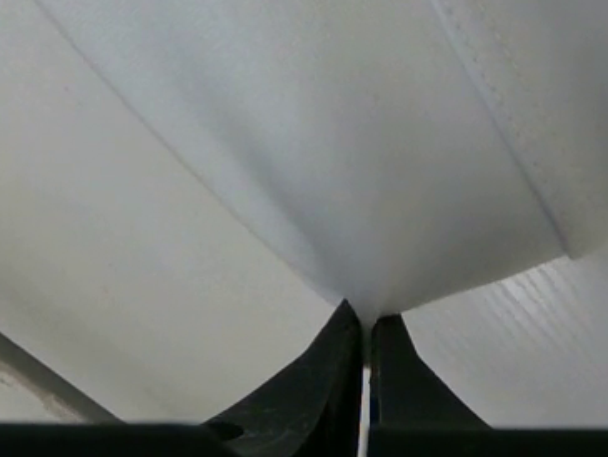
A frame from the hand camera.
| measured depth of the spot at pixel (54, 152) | 0.220 m. |
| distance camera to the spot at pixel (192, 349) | 0.261 m. |
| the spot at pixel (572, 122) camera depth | 0.169 m. |
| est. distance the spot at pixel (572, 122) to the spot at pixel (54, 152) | 0.160 m. |
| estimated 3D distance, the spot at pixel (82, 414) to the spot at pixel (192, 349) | 0.077 m. |
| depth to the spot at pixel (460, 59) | 0.168 m. |
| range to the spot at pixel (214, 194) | 0.213 m. |
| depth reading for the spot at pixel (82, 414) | 0.303 m. |
